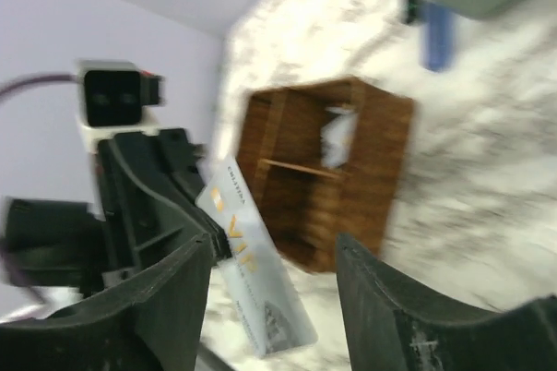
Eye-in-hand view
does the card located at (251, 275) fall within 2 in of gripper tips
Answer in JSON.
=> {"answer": true}
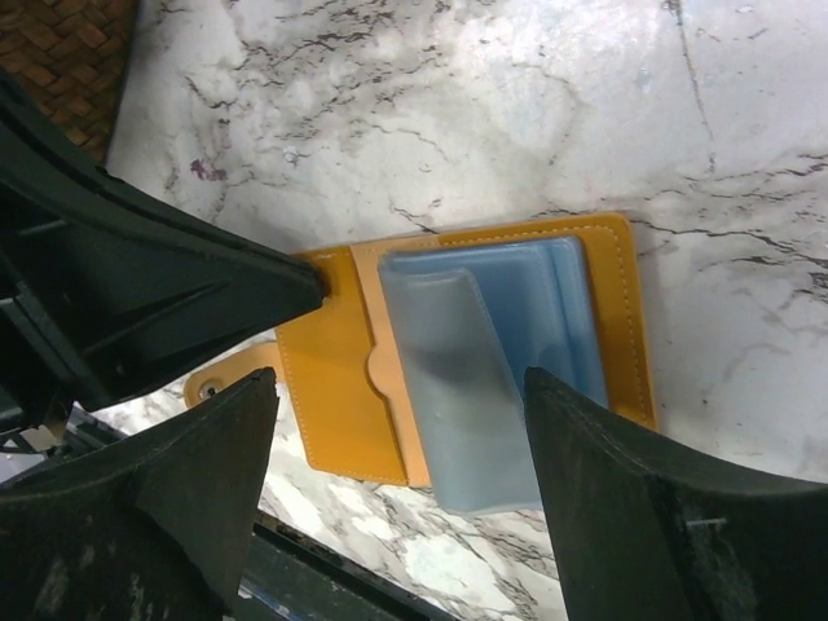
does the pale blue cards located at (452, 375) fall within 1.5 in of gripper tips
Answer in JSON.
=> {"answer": true}
